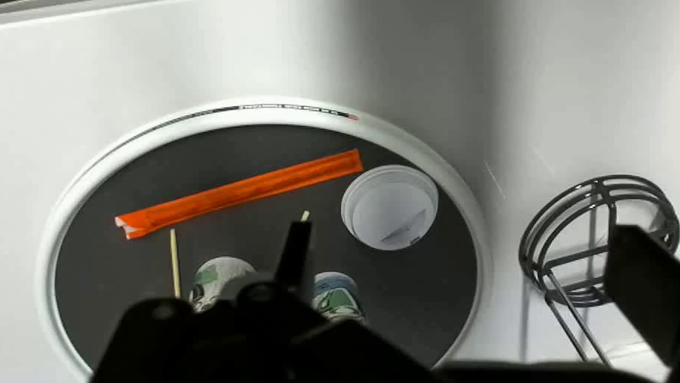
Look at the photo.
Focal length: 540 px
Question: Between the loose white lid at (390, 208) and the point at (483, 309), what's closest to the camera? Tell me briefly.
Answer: The loose white lid at (390, 208), I think.

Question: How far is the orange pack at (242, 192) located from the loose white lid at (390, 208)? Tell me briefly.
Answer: ~13.5 centimetres

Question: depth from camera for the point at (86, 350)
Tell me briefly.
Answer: Close to 58.0 centimetres.

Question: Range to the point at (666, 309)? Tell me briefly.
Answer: Maybe 12.7 centimetres.

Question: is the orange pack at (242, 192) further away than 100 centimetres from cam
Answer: no

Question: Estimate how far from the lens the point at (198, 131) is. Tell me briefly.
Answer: That's 45.0 centimetres.

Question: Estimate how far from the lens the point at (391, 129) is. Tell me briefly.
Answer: 47.7 centimetres.

